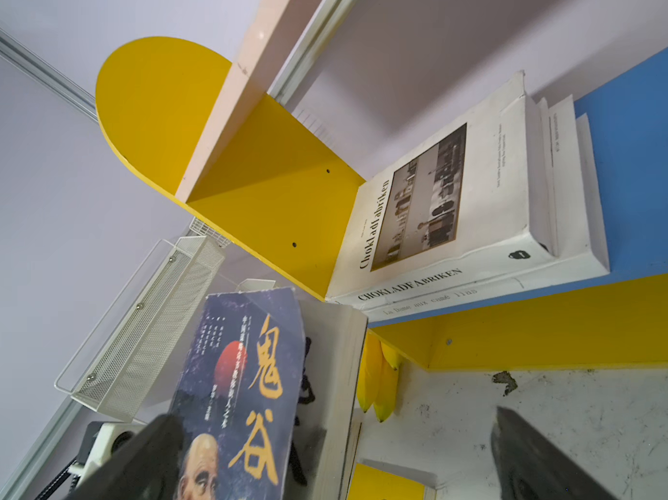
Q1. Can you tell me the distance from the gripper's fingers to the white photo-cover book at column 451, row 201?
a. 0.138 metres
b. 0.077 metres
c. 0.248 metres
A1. c. 0.248 metres

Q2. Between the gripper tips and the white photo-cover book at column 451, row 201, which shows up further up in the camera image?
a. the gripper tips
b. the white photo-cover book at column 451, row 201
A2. b. the white photo-cover book at column 451, row 201

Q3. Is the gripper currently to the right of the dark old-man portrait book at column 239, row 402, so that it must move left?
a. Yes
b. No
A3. a. Yes

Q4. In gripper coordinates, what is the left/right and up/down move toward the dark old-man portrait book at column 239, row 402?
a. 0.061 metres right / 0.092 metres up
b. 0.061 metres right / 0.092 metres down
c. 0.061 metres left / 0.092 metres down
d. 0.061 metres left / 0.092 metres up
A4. c. 0.061 metres left / 0.092 metres down

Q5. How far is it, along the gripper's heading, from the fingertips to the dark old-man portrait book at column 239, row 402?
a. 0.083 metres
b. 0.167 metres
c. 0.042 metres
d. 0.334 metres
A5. a. 0.083 metres

